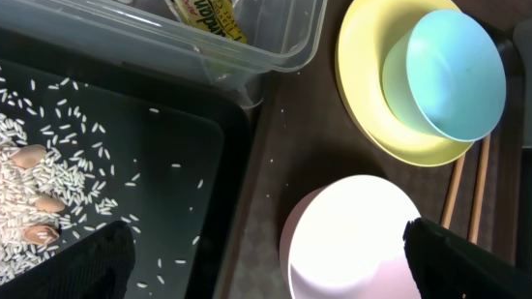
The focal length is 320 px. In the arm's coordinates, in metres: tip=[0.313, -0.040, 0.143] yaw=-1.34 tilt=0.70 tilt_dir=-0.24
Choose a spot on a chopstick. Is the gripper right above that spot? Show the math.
Chopstick: pixel (481, 178)
Where the gripper would land: (193, 199)
Offset right in the image ≈ 0.296 m
Offset up in the image ≈ 0.017 m
Image right, in the arm's axes = (cos(yaw), sin(yaw)) = (cos(-1.34), sin(-1.34)) = (0.229, -0.973)
Image up, in the arm's axes = (-sin(yaw), cos(yaw)) = (0.973, 0.229)
Move = offset right · image right + offset up · image up = 0.296 · (0.229, -0.973) + 0.017 · (0.973, 0.229) = (0.084, -0.284) m
New position = tip + move = (0.313, -0.040) + (0.084, -0.284) = (0.397, -0.324) m
Distance to move = √(0.084² + (-0.284)²) = 0.296 m
Lined up (within 0.02 m)? 0.296 ≥ 0.02, so no
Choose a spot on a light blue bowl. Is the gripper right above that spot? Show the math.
Light blue bowl: pixel (444, 77)
Where the gripper would land: (193, 199)
Offset right in the image ≈ 0.244 m
Offset up in the image ≈ 0.118 m
Image right, in the arm's axes = (cos(yaw), sin(yaw)) = (cos(-1.34), sin(-1.34)) = (0.229, -0.973)
Image up, in the arm's axes = (-sin(yaw), cos(yaw)) = (0.973, 0.229)
Move = offset right · image right + offset up · image up = 0.244 · (0.229, -0.973) + 0.118 · (0.973, 0.229) = (0.171, -0.210) m
New position = tip + move = (0.313, -0.040) + (0.171, -0.210) = (0.484, -0.250) m
Distance to move = √(0.171² + (-0.210)²) = 0.271 m
Lined up (within 0.02 m)? 0.271 ≥ 0.02, so no
